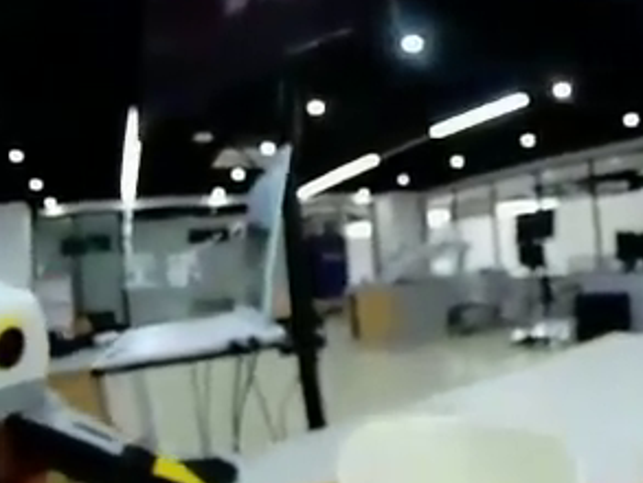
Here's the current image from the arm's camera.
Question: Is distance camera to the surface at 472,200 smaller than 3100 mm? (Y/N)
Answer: N

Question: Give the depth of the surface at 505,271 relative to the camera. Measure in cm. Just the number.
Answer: 570.8

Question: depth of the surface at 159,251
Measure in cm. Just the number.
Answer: 666.4

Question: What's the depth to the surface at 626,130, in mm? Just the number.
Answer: 4837

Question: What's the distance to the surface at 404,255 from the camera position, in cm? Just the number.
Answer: 600.4

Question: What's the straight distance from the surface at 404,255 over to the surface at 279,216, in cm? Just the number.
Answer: 551.2

